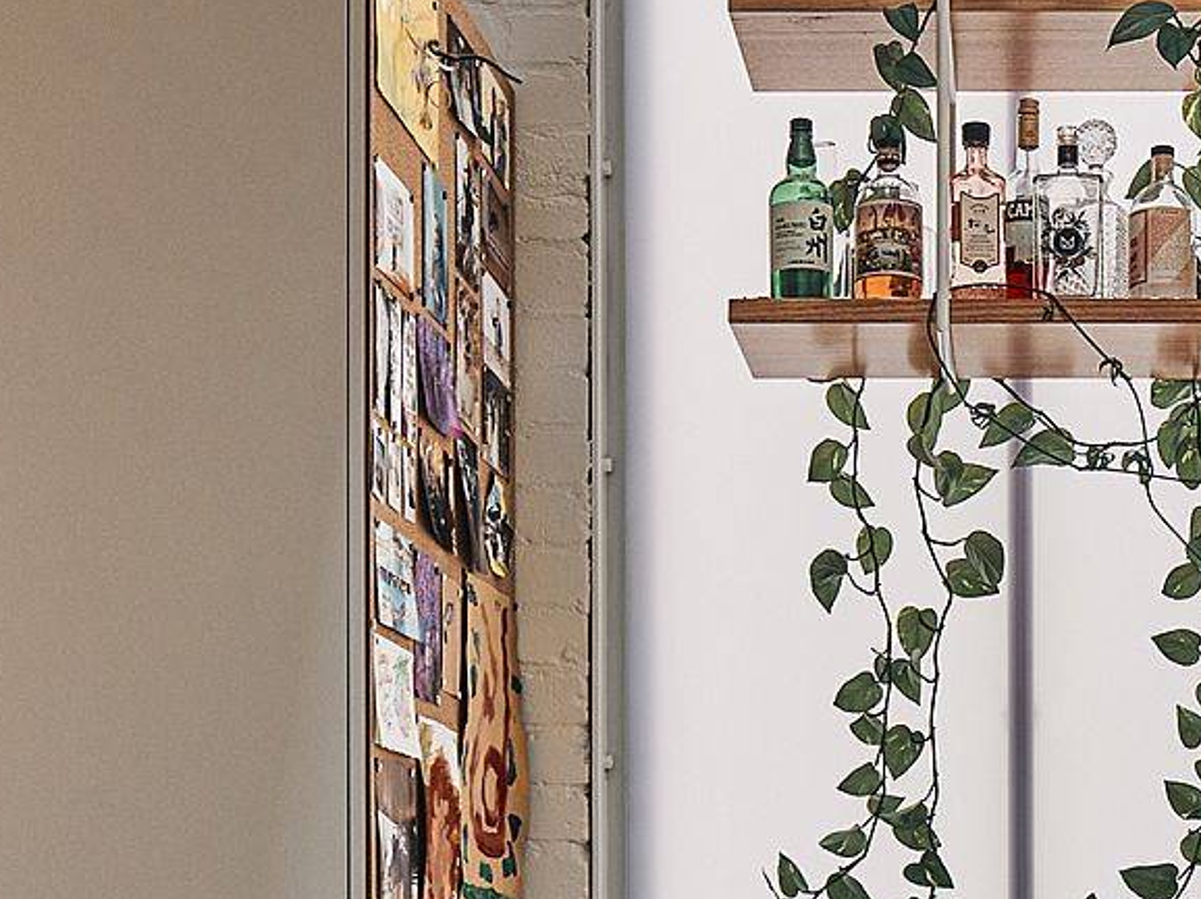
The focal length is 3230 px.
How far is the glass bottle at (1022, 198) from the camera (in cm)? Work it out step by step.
Endpoints: (1025, 97), (1025, 300)
Actual size ≈ 22.0 cm
Size in pixels = 300 - 97 = 203 px
Distance = focal length × actual size / size in pixels = 3230 × 22.0 / 203 = 350.0 cm
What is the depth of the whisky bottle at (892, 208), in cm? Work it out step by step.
Endpoints: (887, 116), (887, 302)
Actual size ≈ 19.8 cm
Size in pixels = 302 - 116 = 186 px
Distance = focal length × actual size / size in pixels = 3230 × 19.8 / 186 = 343.8 cm
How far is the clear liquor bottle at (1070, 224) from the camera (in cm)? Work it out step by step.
Endpoints: (1073, 131), (1077, 296)
Actual size ≈ 18.1 cm
Size in pixels = √((1077 - 1073)² + (296 - 131)²) = 165 px
Distance = focal length × actual size / size in pixels = 3230 × 18.1 / 165 = 354.3 cm
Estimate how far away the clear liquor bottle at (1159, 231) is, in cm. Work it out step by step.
Endpoints: (1159, 145), (1164, 298)
Actual size ≈ 16.4 cm
Size in pixels = √((1164 - 1159)² + (298 - 145)²) = 153 px
Distance = focal length × actual size / size in pixels = 3230 × 16.4 / 153 = 346.2 cm
